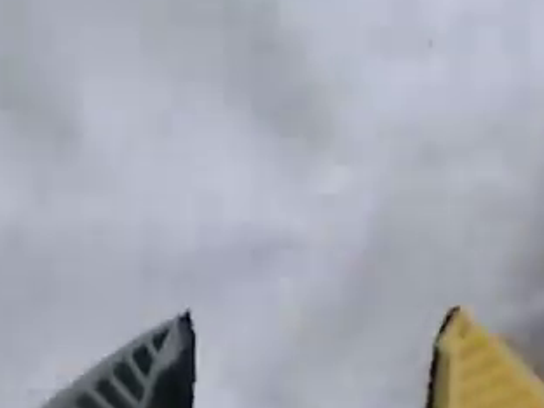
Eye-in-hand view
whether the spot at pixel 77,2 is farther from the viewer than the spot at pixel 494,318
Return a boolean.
false
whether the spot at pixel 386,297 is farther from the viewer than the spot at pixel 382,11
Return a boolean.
true
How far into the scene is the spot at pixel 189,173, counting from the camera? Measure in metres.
0.148 meters
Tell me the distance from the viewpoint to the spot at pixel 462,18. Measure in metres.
0.132 meters
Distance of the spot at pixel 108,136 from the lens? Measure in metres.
0.143 meters
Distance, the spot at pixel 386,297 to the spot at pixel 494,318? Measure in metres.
0.024 meters
